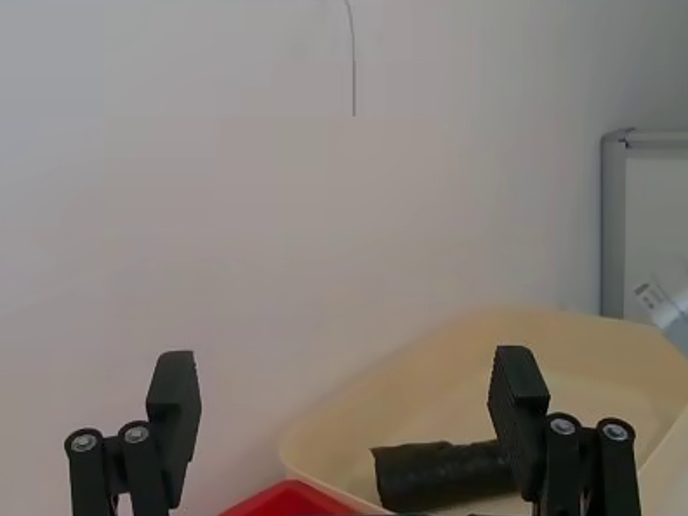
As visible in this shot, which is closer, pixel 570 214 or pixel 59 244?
pixel 59 244

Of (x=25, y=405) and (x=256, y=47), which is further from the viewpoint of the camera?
(x=256, y=47)

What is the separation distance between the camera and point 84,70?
17.02 inches

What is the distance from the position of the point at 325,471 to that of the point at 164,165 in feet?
0.98

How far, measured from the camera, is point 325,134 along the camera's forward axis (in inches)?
23.48

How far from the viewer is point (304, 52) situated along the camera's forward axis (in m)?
0.56

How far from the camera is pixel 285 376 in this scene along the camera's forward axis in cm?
61.2

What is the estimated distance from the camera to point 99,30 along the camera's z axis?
43.7cm

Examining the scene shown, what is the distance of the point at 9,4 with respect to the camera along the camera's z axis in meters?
0.40

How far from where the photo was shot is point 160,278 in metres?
0.50

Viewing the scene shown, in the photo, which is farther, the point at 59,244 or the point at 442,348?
the point at 442,348

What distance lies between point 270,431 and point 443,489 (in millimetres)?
159

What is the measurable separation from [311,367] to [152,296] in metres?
0.19

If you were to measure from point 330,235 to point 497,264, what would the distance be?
272 millimetres

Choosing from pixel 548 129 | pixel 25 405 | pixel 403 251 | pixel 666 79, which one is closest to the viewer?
pixel 25 405

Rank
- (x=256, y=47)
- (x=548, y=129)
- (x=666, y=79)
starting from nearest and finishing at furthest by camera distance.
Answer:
(x=256, y=47), (x=548, y=129), (x=666, y=79)

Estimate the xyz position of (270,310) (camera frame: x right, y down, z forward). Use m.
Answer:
(-0.064, 0.046, 0.592)

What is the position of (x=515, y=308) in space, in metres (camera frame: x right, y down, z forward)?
(0.200, 0.060, 0.804)

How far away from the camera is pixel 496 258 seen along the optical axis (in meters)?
0.81

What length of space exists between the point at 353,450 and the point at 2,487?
1.028 ft

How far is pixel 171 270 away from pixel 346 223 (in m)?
0.19

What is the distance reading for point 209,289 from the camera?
0.54 metres

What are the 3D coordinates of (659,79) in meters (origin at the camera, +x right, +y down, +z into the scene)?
(0.473, -0.267, 1.058)
